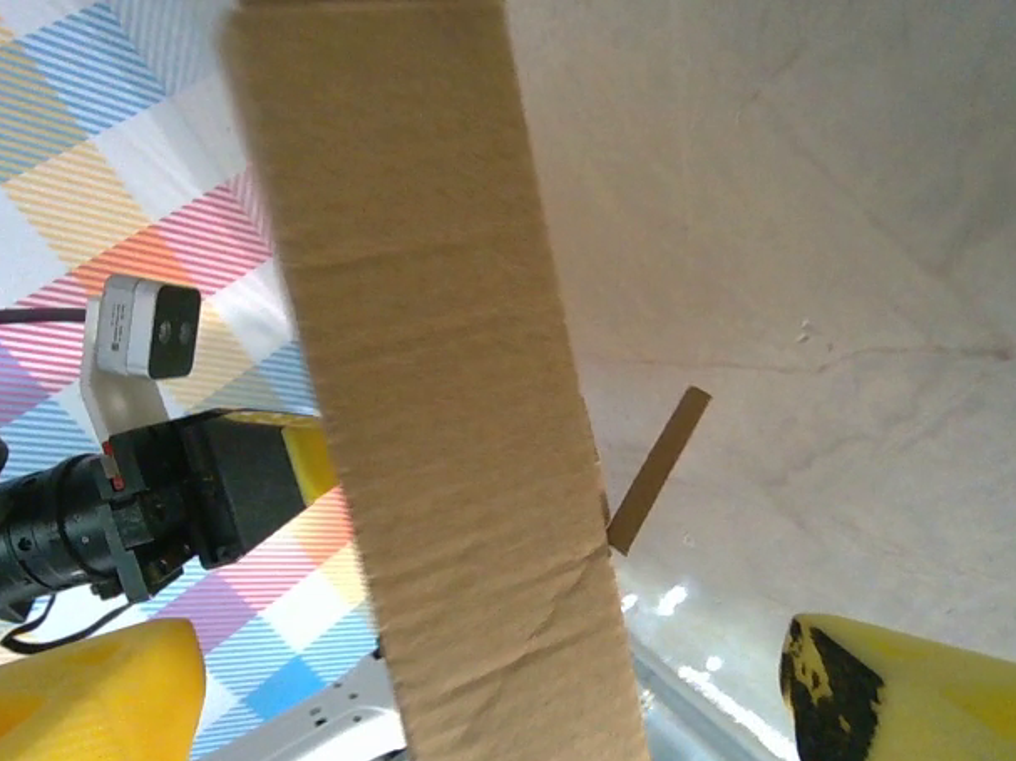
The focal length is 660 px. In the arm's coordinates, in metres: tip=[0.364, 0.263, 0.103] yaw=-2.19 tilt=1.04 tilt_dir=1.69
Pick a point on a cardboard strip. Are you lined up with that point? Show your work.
Cardboard strip: at (454, 502)
Spot straight below the gripper: (879, 317)
Offset right in the picture ~ -0.019 m
Offset up in the picture ~ 0.005 m, ignoring height (the point only appears below the landing spot because of the viewpoint)
Picture right, in the arm's axes = (cos(yaw), sin(yaw)) = (cos(-2.19), sin(-2.19)) = (-0.580, -0.814)
Picture up, in the arm's axes = (-sin(yaw), cos(yaw)) = (0.814, -0.580)
Move = offset right * picture right + offset up * picture up = -0.019 * (-0.580, -0.814) + 0.005 * (0.814, -0.580) = (0.015, 0.013) m
Target = tip + move = (0.364, 0.263) + (0.015, 0.013) = (0.379, 0.276) m
Length of the move = sqrt(0.015**2 + 0.013**2) = 0.01985 m
Lined up (within 0.02 m)? 0.01985 < 0.02, so yes
